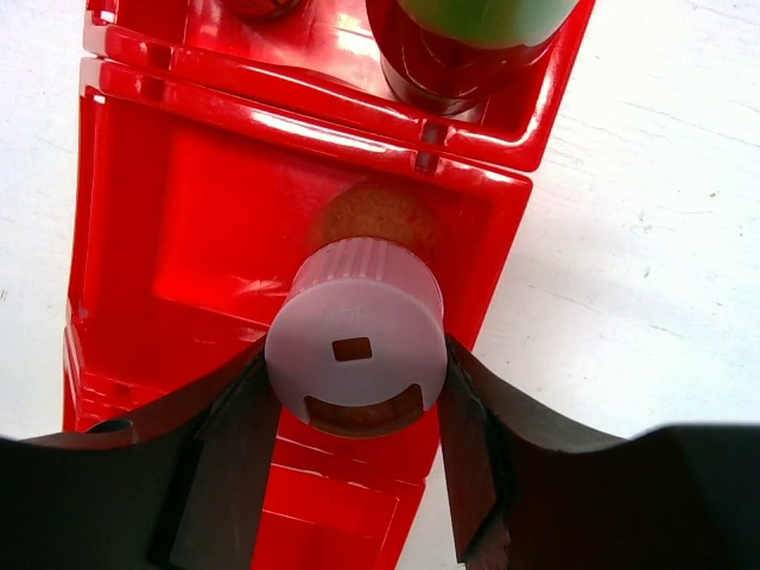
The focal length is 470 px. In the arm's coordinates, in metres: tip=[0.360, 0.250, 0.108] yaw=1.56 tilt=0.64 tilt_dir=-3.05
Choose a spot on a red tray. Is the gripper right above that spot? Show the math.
Red tray: at (207, 184)
Where the gripper would land: (360, 343)
Offset right in the picture: about -0.087 m
Offset up in the picture: about 0.047 m
Picture right, in the arm's axes = (cos(yaw), sin(yaw)) = (cos(1.56), sin(1.56)) = (0.011, 1.000)
Picture up, in the arm's axes = (-sin(yaw), cos(yaw)) = (-1.000, 0.011)
Move = offset right * picture right + offset up * picture up = -0.087 * (0.011, 1.000) + 0.047 * (-1.000, 0.011) = (-0.048, -0.086) m
Goal = tip + move = (0.360, 0.250) + (-0.048, -0.086) = (0.312, 0.164) m
Distance to move = sqrt((-0.048)^2 + (-0.086)^2) = 0.098 m
Lined up (within 0.02 m)? 0.098 >= 0.02, so no
